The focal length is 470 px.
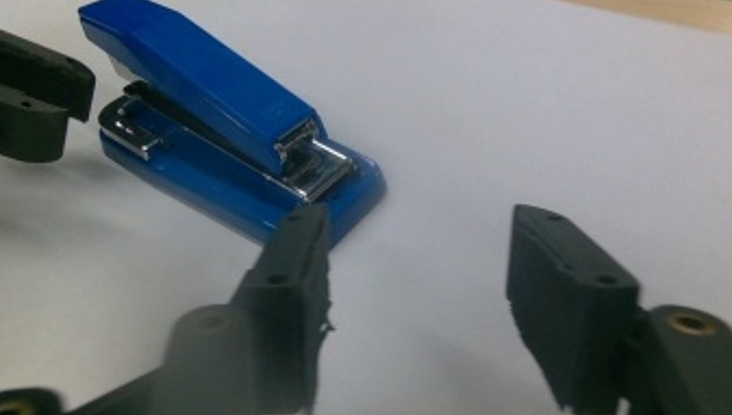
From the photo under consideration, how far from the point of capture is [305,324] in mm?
73

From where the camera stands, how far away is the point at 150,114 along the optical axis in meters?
0.20

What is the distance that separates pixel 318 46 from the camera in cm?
27.1

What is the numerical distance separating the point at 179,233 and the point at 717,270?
182 mm

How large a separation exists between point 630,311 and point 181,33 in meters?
0.17

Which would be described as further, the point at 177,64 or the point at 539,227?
the point at 177,64

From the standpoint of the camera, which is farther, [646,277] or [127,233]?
[127,233]

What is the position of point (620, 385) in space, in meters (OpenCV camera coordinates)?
(0.039, 0.027, 0.071)

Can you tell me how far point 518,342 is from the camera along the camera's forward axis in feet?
0.44

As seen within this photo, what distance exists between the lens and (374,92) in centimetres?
23.2

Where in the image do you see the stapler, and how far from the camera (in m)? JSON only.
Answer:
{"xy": [211, 92], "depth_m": 0.161}

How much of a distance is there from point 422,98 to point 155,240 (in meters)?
0.13

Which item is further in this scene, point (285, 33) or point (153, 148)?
point (285, 33)

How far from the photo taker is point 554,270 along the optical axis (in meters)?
0.08

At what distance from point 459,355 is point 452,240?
0.04 meters

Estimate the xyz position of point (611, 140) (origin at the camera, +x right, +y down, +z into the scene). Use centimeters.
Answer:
(10.0, -2.8, 19.0)

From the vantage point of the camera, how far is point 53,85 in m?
0.19

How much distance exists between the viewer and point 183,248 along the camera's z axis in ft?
0.56
